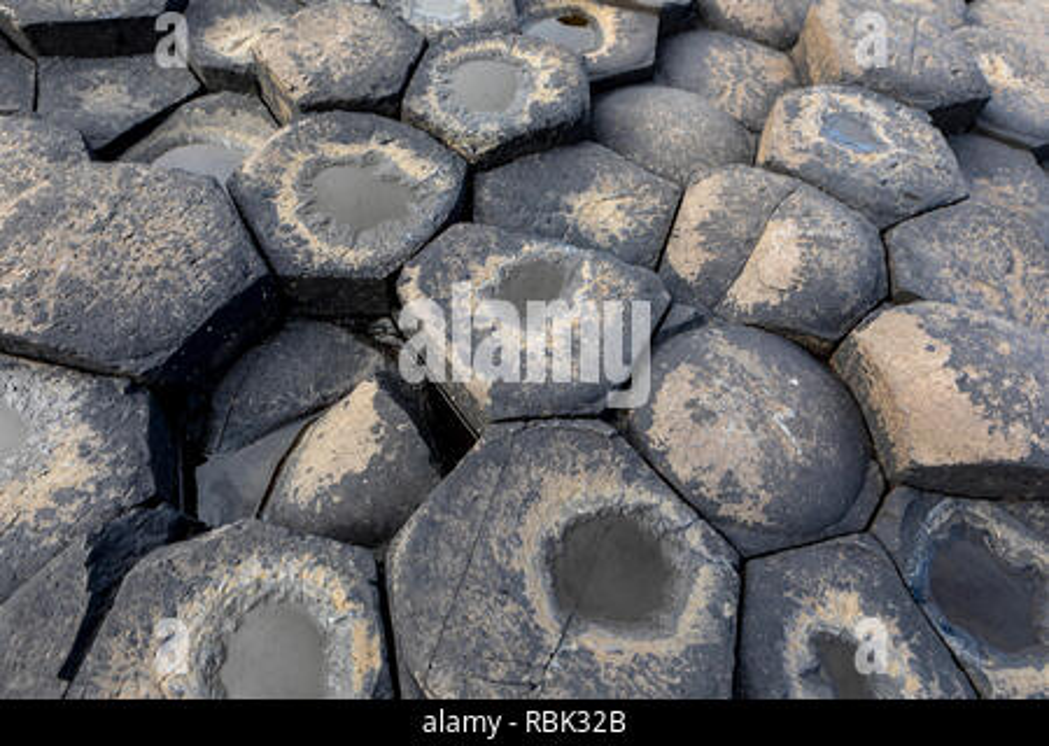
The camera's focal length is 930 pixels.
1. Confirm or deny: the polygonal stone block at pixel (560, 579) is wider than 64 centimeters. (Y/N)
N
